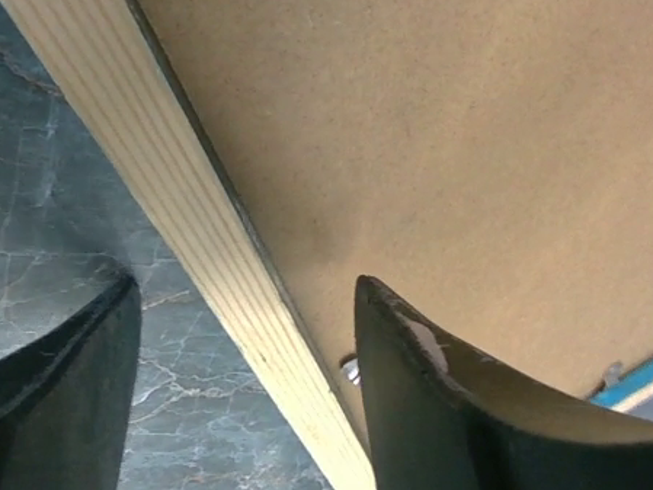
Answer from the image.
Question: How much more distant than point (160,21) is the backing board located at (498,83) (mm)?
Answer: 46 mm

